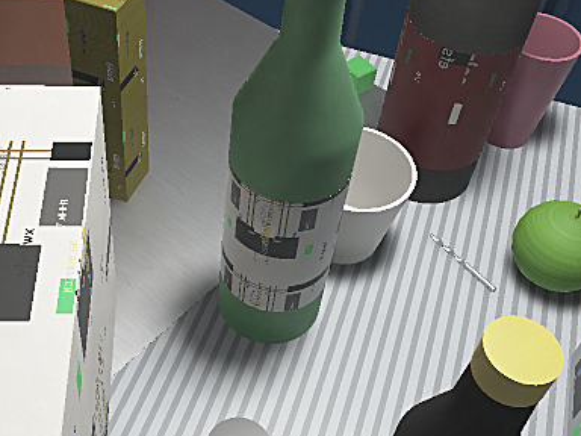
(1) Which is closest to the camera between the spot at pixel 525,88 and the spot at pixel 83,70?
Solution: The spot at pixel 83,70
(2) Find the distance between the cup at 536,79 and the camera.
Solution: 66.4 centimeters
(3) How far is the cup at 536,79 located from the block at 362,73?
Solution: 15.7 centimeters
